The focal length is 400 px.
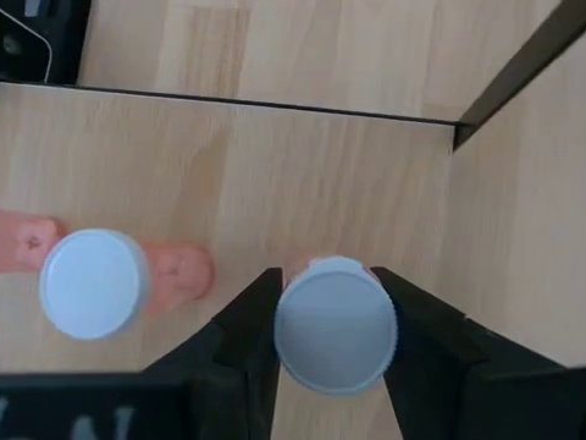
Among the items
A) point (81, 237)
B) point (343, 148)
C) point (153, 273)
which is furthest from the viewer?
point (343, 148)

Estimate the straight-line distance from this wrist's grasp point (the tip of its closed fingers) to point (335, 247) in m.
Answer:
0.040

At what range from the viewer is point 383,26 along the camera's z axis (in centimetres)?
19.7

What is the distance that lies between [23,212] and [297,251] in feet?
0.385

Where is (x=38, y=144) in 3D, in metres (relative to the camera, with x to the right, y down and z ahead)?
(-0.109, -0.032, 0.169)

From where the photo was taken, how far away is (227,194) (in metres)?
0.155

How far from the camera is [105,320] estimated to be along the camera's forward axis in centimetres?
9.4

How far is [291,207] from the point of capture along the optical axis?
0.151 m

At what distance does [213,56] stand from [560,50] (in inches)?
6.83

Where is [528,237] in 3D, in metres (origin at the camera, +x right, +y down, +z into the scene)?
(0.108, 0.008, 0.179)

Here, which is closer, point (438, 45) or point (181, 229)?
point (181, 229)

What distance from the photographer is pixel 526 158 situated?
182 millimetres

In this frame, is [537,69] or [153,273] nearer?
[537,69]

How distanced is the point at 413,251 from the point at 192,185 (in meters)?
0.089

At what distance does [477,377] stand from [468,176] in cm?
14.6

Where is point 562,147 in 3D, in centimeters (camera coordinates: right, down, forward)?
(12.4, -3.4, 18.0)

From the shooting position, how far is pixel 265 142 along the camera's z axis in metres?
0.154

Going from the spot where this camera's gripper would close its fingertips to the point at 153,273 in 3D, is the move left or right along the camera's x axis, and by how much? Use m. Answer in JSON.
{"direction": "left", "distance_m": 0.053}

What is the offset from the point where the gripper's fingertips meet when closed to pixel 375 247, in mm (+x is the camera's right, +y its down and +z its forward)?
(18, -8, 37)

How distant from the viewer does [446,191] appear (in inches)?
5.63

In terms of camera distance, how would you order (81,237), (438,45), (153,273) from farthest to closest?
(438,45) → (153,273) → (81,237)

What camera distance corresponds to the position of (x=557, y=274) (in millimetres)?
176

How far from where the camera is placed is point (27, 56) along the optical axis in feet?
0.639

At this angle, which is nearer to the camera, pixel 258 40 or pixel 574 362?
pixel 574 362

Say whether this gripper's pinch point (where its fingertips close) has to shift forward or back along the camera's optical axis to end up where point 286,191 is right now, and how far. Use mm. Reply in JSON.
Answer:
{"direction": "forward", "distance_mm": 43}

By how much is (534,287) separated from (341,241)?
0.099 metres

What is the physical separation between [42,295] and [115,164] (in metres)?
0.080
